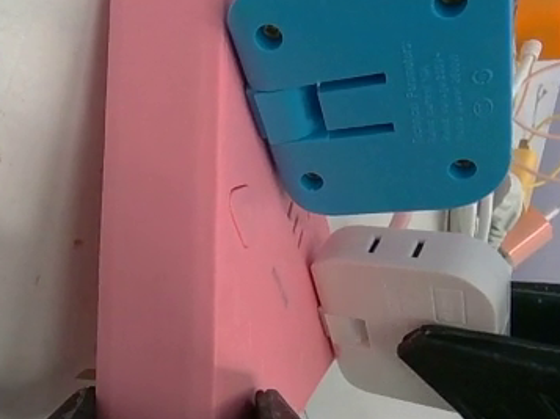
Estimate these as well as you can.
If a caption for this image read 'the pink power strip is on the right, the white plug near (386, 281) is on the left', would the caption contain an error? Yes
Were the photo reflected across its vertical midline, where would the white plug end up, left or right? Left
